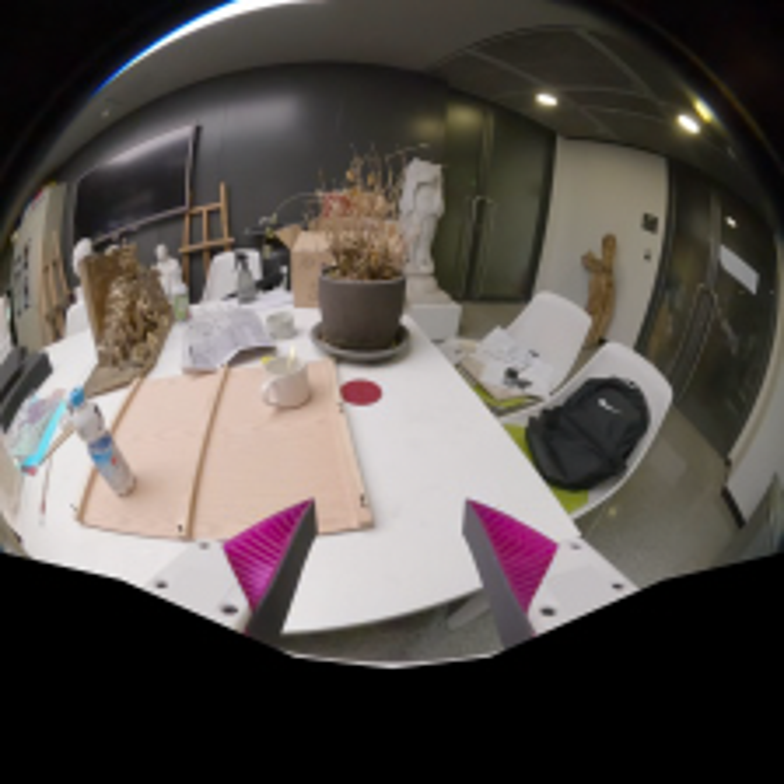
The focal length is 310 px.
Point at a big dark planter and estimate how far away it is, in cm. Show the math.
Pixel: (355, 313)
Endpoints: (323, 309), (400, 309)
Apparent size = 400 − 323 = 77 px
Actual size ≈ 18.5 cm
Distance from the camera = focal length × actual size ÷ apparent size = 310 × 18.5 ÷ 77 = 74.5 cm
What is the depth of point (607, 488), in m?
0.78
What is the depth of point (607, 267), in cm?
244.8
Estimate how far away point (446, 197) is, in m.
2.71
